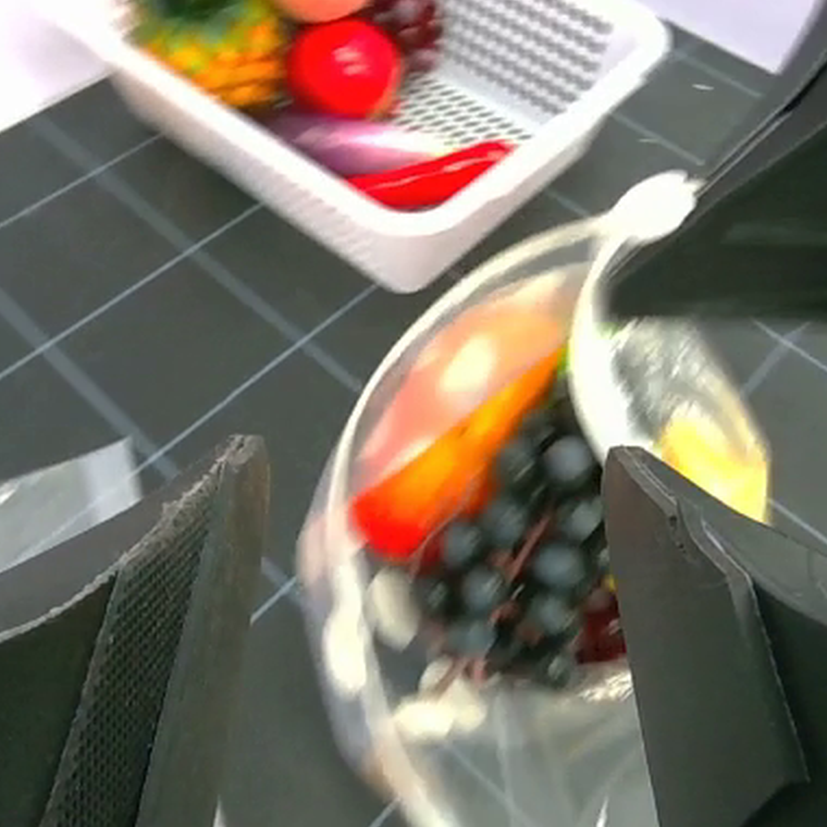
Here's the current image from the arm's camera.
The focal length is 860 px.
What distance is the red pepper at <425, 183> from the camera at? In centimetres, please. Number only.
55.6
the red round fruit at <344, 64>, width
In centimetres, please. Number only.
7.5
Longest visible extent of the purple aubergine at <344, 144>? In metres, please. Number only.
0.098
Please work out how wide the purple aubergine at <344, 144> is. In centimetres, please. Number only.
3.6
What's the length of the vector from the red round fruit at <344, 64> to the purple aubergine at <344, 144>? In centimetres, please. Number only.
5.6
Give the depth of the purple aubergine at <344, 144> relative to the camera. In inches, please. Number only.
22.0
